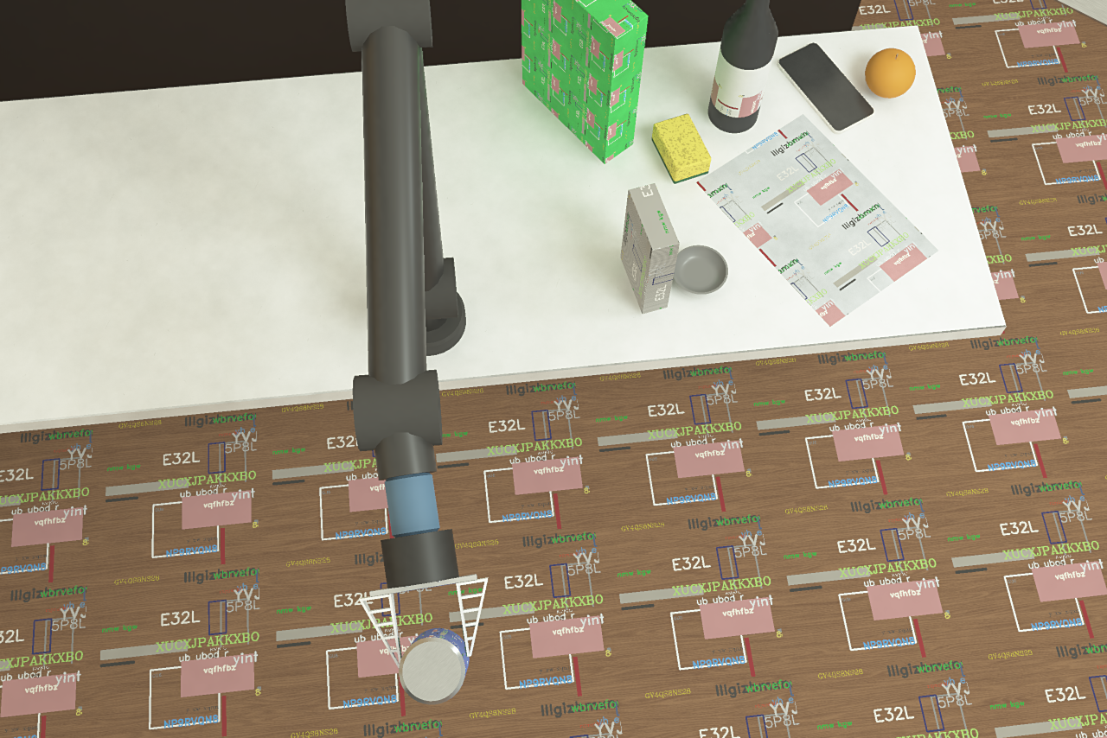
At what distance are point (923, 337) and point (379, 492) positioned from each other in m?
1.030

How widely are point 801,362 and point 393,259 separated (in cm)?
130.9

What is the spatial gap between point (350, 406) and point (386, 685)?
52.7 centimetres

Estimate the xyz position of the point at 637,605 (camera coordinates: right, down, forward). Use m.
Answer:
(0.148, 0.414, 2.308)

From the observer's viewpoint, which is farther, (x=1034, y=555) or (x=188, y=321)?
(x=1034, y=555)

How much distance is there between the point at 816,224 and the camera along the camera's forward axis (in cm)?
191.7

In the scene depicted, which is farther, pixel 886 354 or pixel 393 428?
pixel 886 354

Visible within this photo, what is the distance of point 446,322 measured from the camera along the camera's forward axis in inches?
70.87

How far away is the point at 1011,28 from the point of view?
2870 mm

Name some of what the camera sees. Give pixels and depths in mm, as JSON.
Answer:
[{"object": "sponge", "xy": [681, 149], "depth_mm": 1923}, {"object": "bowl", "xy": [700, 270], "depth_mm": 1877}]

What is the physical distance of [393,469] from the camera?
1.360 m

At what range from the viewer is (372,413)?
4.446ft

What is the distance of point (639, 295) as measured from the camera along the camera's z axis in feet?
6.016

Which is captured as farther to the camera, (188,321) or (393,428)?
(188,321)

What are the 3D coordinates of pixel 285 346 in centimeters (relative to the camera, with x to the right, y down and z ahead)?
(-36.9, -3.0, 182.0)

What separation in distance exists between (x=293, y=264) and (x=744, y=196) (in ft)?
2.167

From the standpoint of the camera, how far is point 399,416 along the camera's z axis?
135.7cm

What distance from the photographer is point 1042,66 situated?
9.278ft
